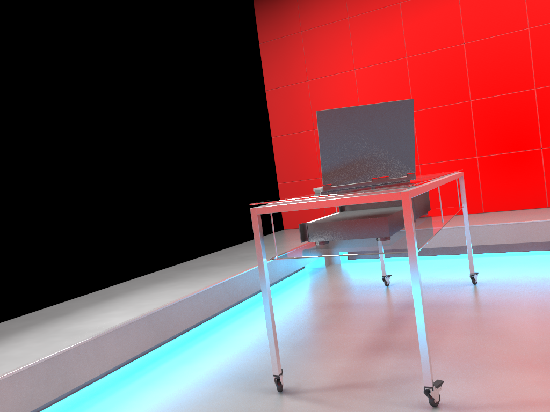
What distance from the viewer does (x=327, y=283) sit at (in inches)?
133

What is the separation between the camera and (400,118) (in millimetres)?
1646

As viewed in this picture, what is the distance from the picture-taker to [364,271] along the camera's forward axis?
3.62 metres

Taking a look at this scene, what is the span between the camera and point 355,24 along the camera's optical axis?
4.58 metres

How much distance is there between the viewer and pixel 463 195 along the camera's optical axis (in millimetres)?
2773

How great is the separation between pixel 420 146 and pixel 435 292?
1992 millimetres

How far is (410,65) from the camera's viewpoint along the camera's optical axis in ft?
14.4

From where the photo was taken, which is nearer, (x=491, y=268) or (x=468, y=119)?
(x=491, y=268)

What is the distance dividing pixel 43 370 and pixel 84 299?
41.8 inches

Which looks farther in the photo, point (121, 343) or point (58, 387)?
point (121, 343)

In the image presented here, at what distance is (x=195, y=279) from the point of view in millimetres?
2830

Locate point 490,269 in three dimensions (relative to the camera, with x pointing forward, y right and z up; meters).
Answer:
(3.17, 1.43, -0.42)

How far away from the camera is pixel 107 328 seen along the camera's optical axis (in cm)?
197

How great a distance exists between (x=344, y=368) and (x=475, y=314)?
82 centimetres

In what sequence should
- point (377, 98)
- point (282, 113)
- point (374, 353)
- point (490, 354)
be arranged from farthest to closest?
point (282, 113) > point (377, 98) > point (374, 353) > point (490, 354)

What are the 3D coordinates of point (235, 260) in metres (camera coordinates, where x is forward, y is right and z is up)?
(3.35, -0.28, -0.39)

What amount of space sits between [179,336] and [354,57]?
3.23m

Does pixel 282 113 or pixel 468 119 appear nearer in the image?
pixel 468 119

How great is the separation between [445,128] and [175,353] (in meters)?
3.18

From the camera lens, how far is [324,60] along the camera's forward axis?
4755 millimetres

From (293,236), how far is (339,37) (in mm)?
2006

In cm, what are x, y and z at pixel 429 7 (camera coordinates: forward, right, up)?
(426, 139, 178)

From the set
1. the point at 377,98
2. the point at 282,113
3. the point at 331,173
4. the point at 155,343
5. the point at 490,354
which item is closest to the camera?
the point at 331,173
